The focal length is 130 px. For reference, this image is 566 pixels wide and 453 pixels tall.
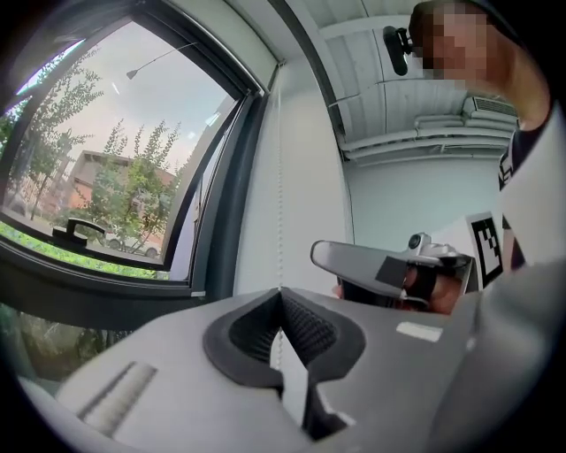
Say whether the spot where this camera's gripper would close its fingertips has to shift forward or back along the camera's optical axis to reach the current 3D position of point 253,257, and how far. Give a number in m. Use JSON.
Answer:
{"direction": "forward", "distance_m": 0.157}

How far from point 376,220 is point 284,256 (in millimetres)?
1657

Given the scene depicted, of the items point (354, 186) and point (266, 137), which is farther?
point (354, 186)

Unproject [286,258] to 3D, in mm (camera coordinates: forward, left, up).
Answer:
(227, -12, -61)

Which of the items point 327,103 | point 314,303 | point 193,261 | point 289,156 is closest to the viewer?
point 314,303

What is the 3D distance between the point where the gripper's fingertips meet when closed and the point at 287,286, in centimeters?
11.4

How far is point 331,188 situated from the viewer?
21.7 centimetres

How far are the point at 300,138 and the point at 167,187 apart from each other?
412 mm

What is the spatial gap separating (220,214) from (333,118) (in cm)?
183.5

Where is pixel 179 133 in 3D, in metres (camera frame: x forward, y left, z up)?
(0.331, 0.333, 0.303)

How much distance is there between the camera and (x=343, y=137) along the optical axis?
1389 mm

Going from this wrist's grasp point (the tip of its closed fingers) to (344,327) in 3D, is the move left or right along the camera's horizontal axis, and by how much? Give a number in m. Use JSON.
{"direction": "right", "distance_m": 0.022}

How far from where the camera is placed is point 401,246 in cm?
119.5

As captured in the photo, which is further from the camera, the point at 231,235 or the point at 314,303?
the point at 231,235

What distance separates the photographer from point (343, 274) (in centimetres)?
9.0

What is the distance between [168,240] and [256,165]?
352 mm

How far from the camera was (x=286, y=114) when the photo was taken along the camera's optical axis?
35.5 centimetres

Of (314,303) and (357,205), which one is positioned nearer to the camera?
(314,303)

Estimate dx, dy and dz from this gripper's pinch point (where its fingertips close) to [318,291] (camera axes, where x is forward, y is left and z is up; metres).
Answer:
(0.072, -0.051, -0.047)

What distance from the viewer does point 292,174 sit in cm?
27.3

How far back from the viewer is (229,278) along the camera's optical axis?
0.266 m

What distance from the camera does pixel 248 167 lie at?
34.8cm

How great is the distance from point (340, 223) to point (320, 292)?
108 millimetres

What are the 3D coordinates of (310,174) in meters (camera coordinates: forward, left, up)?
(0.247, -0.062, 0.096)

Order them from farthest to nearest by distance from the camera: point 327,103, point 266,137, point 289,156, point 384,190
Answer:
point 384,190 > point 327,103 > point 266,137 > point 289,156

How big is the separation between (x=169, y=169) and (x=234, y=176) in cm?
23.5

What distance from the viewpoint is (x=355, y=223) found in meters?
1.527
